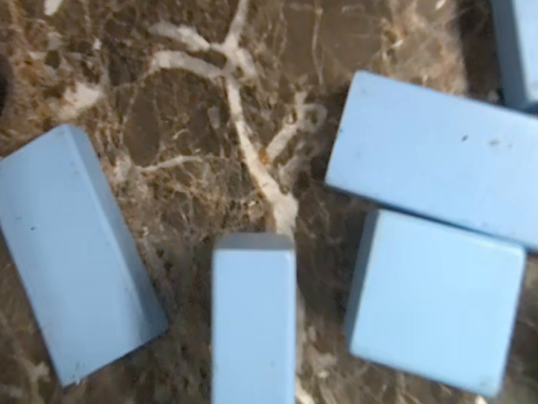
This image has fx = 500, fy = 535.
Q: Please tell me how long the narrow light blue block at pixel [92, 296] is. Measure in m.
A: Looks like 0.060 m.
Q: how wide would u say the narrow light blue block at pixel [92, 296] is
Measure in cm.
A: Looks like 3.1 cm.
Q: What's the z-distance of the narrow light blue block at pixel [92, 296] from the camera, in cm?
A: The camera is 13.3 cm from the narrow light blue block at pixel [92, 296].
